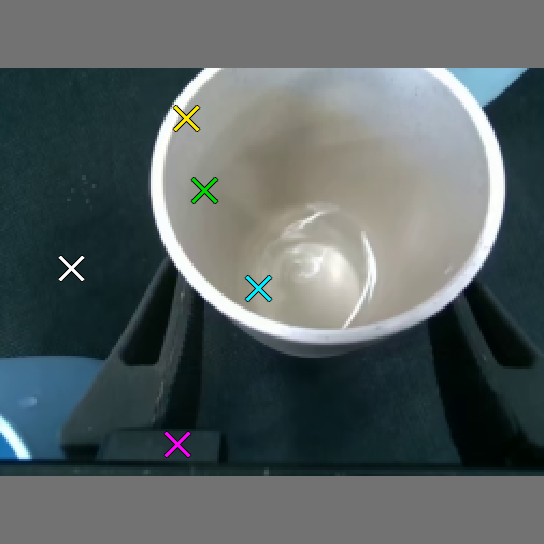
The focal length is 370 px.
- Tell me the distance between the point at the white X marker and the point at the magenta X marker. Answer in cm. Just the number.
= 15.7
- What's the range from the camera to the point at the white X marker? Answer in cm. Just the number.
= 19.3
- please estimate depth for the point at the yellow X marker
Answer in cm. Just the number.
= 9.5
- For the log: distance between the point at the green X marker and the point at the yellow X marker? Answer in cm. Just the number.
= 2.3
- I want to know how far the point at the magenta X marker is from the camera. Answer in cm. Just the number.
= 6.7
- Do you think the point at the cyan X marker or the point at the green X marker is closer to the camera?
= point at the green X marker
